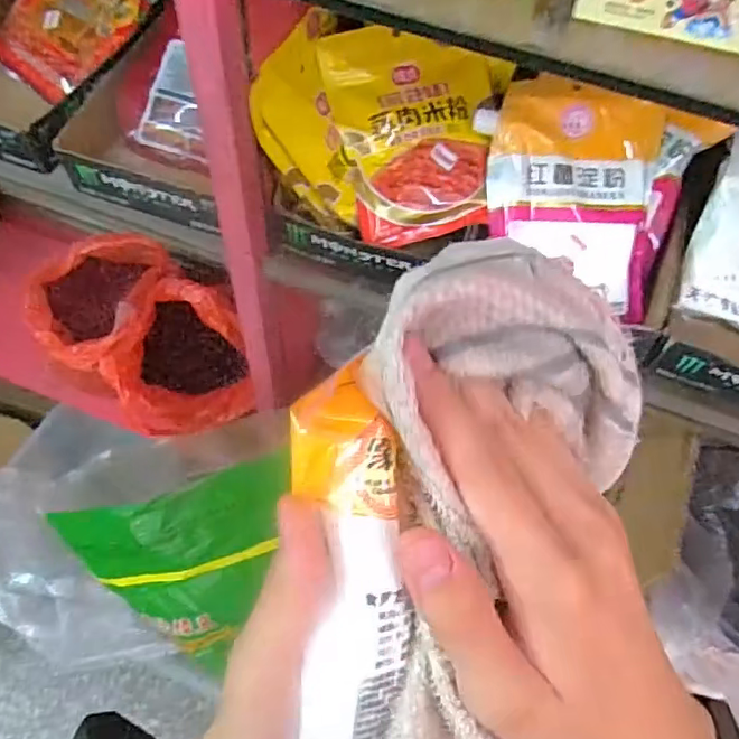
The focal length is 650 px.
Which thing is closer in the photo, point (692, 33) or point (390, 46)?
point (692, 33)

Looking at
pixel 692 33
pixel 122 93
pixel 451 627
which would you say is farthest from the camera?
pixel 122 93

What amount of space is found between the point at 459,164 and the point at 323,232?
0.13m

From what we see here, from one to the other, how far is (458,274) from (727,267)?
18.78 inches

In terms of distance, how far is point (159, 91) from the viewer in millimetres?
640

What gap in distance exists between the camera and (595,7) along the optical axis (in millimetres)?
358

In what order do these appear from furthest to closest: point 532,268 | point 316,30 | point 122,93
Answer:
point 122,93 → point 316,30 → point 532,268

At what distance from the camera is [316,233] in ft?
1.88

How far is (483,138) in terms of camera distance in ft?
1.83

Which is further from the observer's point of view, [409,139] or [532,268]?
[409,139]

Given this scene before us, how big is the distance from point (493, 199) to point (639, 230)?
128 mm

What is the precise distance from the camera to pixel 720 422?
58.7 cm

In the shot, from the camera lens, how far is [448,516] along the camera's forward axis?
0.680 feet

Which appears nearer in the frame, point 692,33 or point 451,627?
point 451,627

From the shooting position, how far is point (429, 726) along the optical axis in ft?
0.67

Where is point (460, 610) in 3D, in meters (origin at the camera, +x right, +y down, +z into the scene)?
(0.027, 0.071, 0.192)

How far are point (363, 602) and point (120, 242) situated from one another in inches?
37.12

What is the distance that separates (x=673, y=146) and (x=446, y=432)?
0.47 meters

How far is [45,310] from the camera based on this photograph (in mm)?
986

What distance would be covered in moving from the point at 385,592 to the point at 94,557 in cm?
58.2

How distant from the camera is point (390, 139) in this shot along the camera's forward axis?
22.05 inches

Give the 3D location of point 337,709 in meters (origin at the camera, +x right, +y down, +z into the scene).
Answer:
(-0.010, 0.109, 0.209)

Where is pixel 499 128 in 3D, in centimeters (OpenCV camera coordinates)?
(11.1, -20.5, 55.4)
